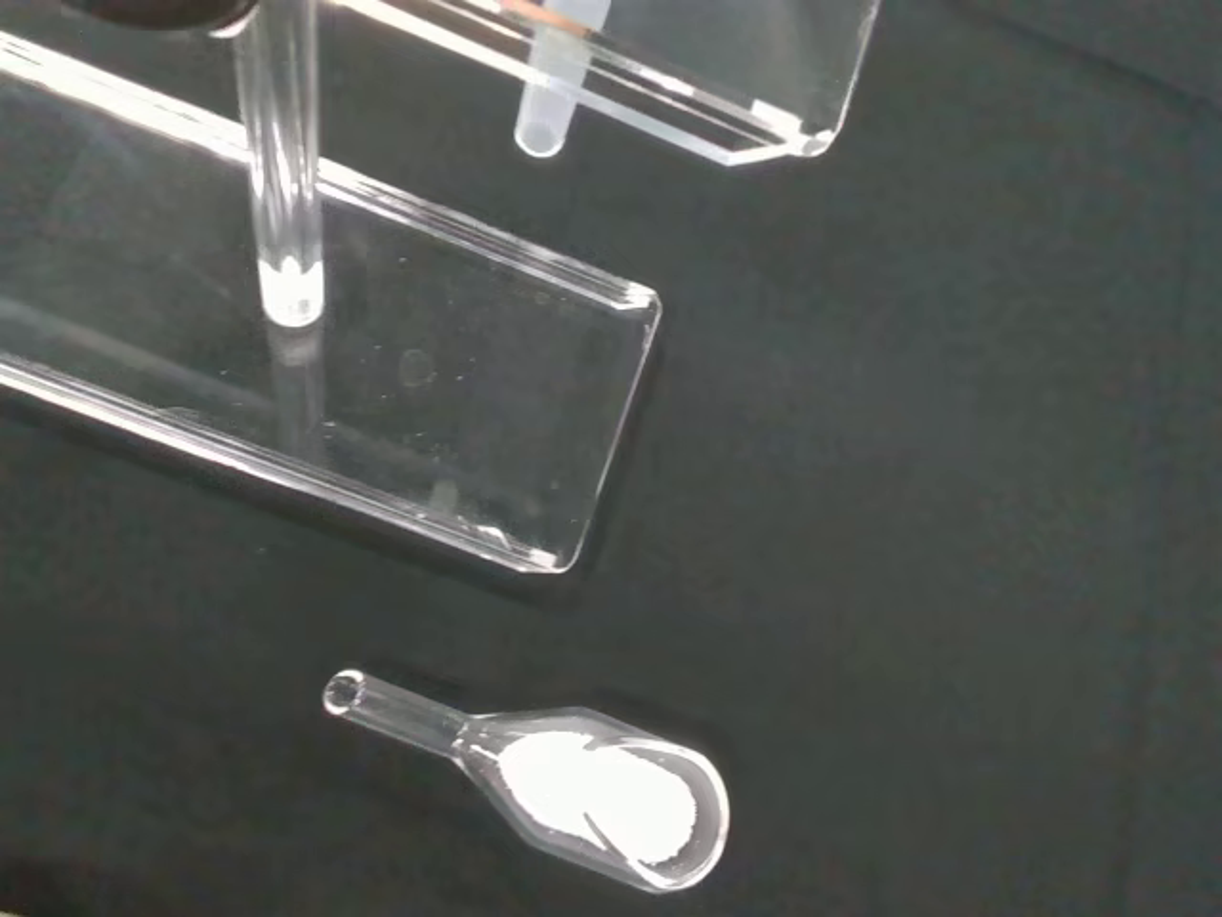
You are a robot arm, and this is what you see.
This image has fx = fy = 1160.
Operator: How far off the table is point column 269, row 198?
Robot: 64 mm
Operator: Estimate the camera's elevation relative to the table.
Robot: 312 mm
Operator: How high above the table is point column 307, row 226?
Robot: 50 mm
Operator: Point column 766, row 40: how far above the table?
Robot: 186 mm
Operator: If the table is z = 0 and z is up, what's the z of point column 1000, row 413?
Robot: 0 mm
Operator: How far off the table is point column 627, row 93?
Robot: 181 mm
